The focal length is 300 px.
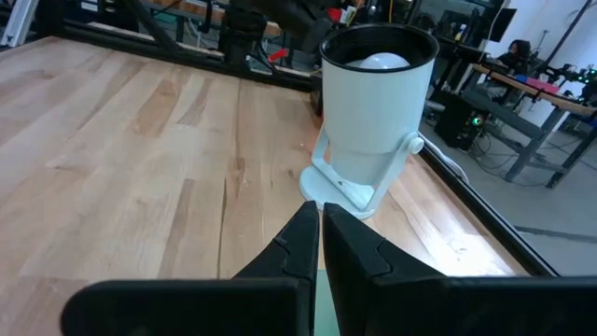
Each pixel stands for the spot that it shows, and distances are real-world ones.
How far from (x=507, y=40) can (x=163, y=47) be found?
4.246m

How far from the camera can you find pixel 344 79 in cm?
26.6

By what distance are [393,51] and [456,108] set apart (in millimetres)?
3528

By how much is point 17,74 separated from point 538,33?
4.617 meters

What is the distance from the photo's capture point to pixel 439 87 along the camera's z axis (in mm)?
3652

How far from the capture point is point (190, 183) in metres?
0.335

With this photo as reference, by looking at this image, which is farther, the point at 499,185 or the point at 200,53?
the point at 499,185

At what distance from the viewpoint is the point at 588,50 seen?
125.52 inches

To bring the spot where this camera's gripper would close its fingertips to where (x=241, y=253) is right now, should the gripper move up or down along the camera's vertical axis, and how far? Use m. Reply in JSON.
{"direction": "down", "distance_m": 0.058}

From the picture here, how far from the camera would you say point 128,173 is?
1.051 ft

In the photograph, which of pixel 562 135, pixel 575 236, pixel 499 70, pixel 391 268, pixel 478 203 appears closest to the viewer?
pixel 391 268

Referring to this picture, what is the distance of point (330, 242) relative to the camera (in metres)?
0.089

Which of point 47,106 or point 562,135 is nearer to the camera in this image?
point 47,106

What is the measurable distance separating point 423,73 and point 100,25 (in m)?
0.747

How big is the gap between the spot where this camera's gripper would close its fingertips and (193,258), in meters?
0.184

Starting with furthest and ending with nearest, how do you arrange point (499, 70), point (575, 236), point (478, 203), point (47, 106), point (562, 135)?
point (562, 135) > point (499, 70) > point (575, 236) > point (478, 203) > point (47, 106)

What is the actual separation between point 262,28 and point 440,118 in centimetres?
343.1

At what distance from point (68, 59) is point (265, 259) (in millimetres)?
640

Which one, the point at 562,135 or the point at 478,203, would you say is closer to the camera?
the point at 478,203

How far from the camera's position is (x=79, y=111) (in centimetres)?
39.5

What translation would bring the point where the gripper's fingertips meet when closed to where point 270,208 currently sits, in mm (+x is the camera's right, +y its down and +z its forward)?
(-38, 27, 227)

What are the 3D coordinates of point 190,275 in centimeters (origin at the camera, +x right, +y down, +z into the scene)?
(-8.3, 8.6, 23.9)

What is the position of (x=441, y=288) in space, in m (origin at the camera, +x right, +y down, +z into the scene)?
(0.017, 0.014, 0.036)

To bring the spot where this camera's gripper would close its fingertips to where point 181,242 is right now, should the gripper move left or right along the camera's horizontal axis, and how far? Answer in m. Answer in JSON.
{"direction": "left", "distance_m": 0.110}

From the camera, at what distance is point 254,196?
346 millimetres

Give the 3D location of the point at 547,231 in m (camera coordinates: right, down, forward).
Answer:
(1.933, 0.496, 2.312)

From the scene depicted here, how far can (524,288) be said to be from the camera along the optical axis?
35 mm
